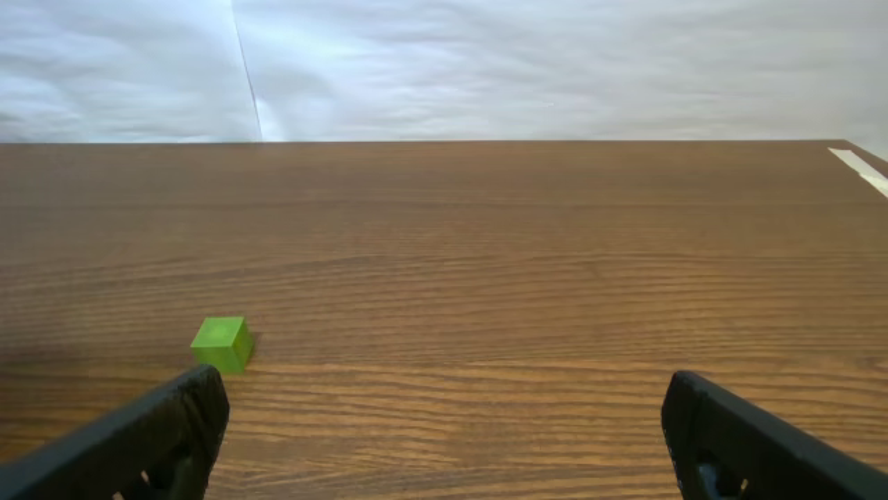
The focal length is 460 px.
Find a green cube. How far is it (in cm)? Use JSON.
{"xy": [222, 345], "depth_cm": 28.7}
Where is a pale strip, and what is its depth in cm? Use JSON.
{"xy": [865, 168], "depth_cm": 54.5}
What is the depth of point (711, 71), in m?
0.56
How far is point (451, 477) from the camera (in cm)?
24.3
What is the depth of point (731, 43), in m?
0.55
